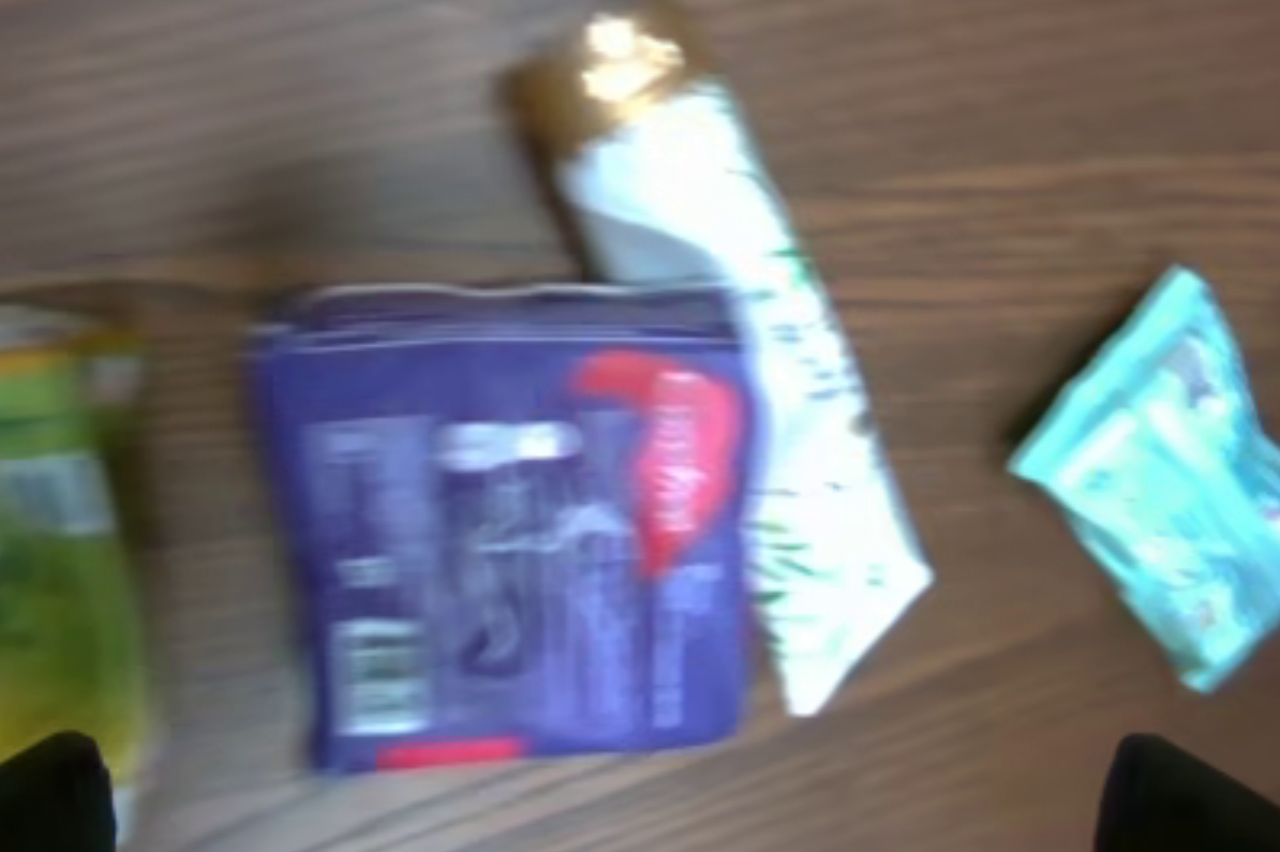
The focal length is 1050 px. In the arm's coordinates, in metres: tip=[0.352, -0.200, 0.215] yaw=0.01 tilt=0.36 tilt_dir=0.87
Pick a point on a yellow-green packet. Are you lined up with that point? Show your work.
Yellow-green packet: at (14, 384)
Spot straight below the gripper: (421, 441)
Offset right in the picture ~ -0.087 m
Offset up in the picture ~ 0.015 m
Picture right, in the arm's axes = (cos(yaw), sin(yaw)) = (cos(0.01), sin(0.01)) = (1.000, 0.010)
Picture up, in the arm's axes = (-sin(yaw), cos(yaw)) = (-0.010, 1.000)
Move = offset right * picture right + offset up * picture up = -0.087 * (1.000, 0.010) + 0.015 * (-0.010, 1.000) = (-0.087, 0.014) m
Target = tip + move = (0.352, -0.200) + (-0.087, 0.014) = (0.265, -0.186) m
Distance to move = sqrt((-0.087)**2 + 0.014**2) = 0.088 m
Lined up (within 0.02 m)? 0.088 >= 0.02, so no
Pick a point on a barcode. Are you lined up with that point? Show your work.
Barcode: at (384, 689)
Spot straight below the gripper: (421, 441)
Offset right in the picture ~ -0.010 m
Offset up in the picture ~ -0.067 m
Picture right, in the arm's axes = (cos(yaw), sin(yaw)) = (cos(0.01), sin(0.01)) = (1.000, 0.010)
Picture up, in the arm's axes = (-sin(yaw), cos(yaw)) = (-0.010, 1.000)
Move = offset right * picture right + offset up * picture up = -0.010 * (1.000, 0.010) + (-0.067) * (-0.010, 1.000) = (-0.009, -0.067) m
Target = tip + move = (0.352, -0.200) + (-0.009, -0.067) = (0.343, -0.267) m
Distance to move = sqrt((-0.009)**2 + (-0.067)**2) = 0.068 m
Lined up (within 0.02 m)? 0.068 >= 0.02, so no
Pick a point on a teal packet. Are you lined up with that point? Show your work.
Teal packet: at (1207, 522)
Spot straight below the gripper: (421, 441)
Offset right in the picture ~ 0.264 m
Offset up in the picture ~ -0.046 m
Picture right, in the arm's axes = (cos(yaw), sin(yaw)) = (cos(0.01), sin(0.01)) = (1.000, 0.010)
Picture up, in the arm's axes = (-sin(yaw), cos(yaw)) = (-0.010, 1.000)
Move = offset right * picture right + offset up * picture up = 0.264 * (1.000, 0.010) + (-0.046) * (-0.010, 1.000) = (0.264, -0.043) m
Target = tip + move = (0.352, -0.200) + (0.264, -0.043) = (0.616, -0.243) m
Distance to move = sqrt(0.264**2 + (-0.043)**2) = 0.267 m
Lined up (within 0.02 m)? 0.267 >= 0.02, so no
